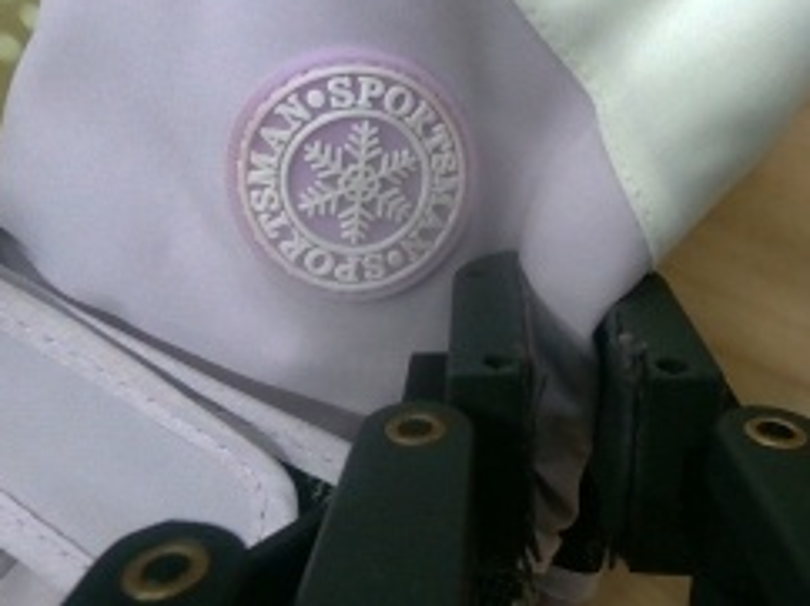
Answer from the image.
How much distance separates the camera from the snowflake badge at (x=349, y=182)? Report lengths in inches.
It's 3.6 in away.

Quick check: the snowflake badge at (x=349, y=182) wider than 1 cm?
yes

